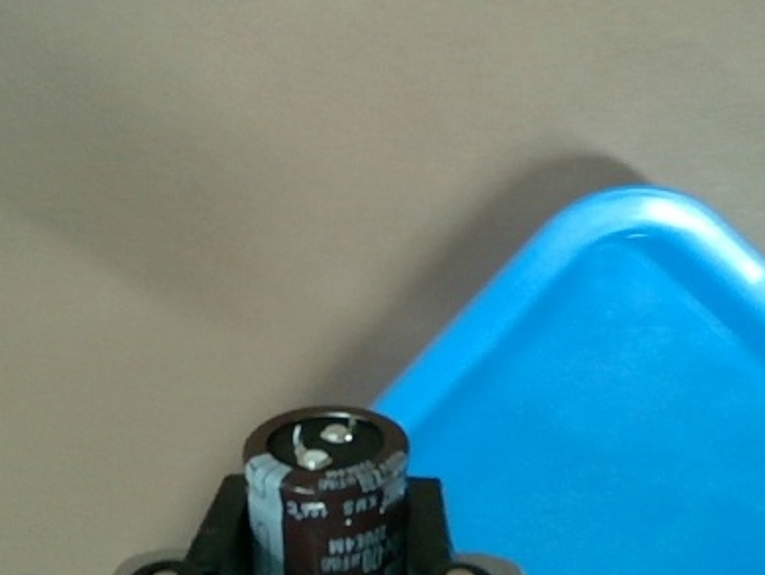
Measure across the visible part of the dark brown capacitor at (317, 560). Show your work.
Physical size ≈ 2.7 cm
Edges: (253, 561), (407, 559)
Apparent size = √((407 - 253)² + (561 - 559)²) = 154 px
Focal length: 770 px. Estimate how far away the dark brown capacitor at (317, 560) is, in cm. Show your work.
Distance = focal length × physical size / apparent size = 770 × 2.7 / 154 = 13.5 cm
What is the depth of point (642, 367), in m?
0.278
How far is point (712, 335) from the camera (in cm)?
27.4
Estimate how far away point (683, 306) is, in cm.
27.1
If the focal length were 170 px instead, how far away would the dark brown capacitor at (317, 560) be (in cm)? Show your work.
Distance = focal length × physical size / apparent size = 170 × 2.7 / 154 = 3.0 cm
